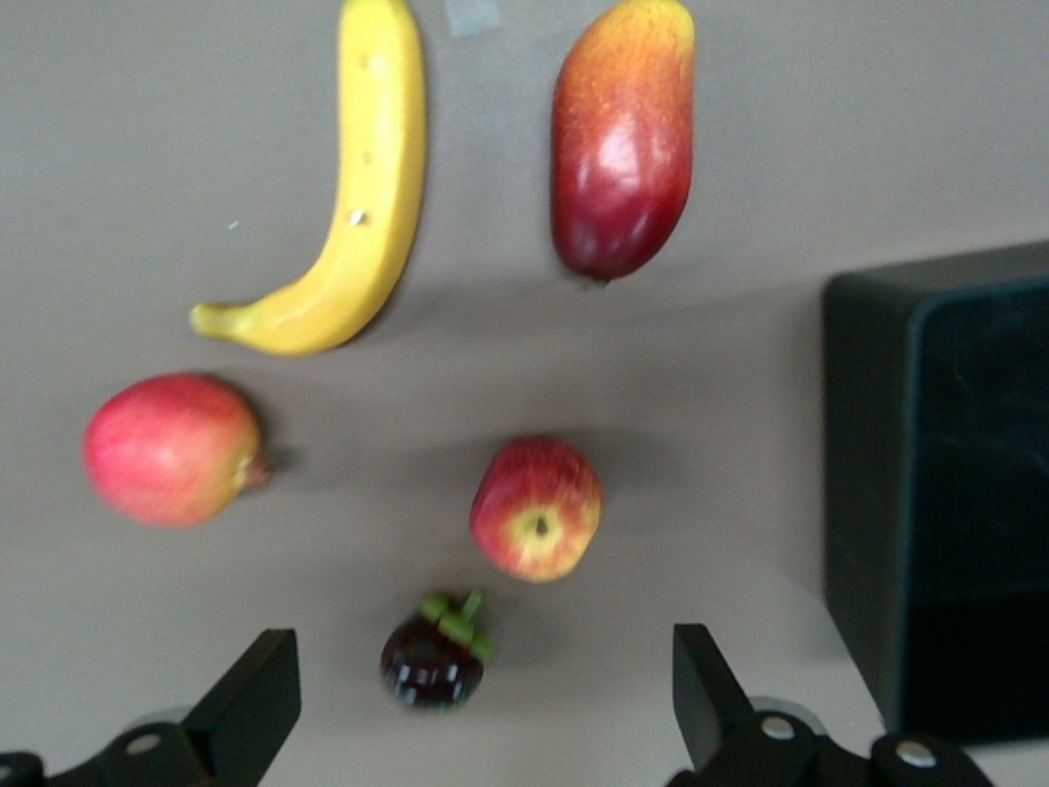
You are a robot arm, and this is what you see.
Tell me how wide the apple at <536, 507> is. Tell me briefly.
Width-wise, the apple at <536, 507> comes in at 0.064 meters.
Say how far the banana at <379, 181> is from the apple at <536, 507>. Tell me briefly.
The Euclidean distance from the banana at <379, 181> to the apple at <536, 507> measures 0.171 meters.
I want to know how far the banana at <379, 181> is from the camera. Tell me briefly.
The banana at <379, 181> has a depth from the camera of 0.287 meters.
